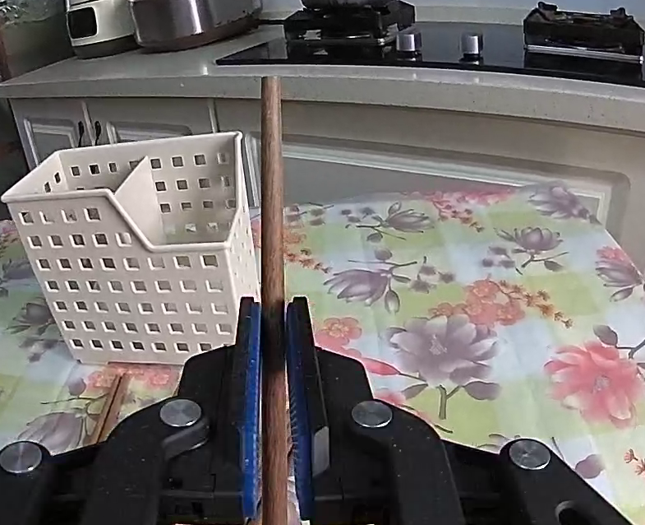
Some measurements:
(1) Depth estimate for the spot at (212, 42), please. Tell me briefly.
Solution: 43.0 inches, roughly.
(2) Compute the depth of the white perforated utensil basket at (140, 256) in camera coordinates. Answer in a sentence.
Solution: The camera is 11.7 inches from the white perforated utensil basket at (140, 256).
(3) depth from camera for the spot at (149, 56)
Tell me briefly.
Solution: Somewhere near 41.8 inches.
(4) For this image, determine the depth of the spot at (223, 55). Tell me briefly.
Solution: 37.0 inches, roughly.
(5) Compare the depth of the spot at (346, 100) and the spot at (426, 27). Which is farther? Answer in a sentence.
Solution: It would be the spot at (426, 27).
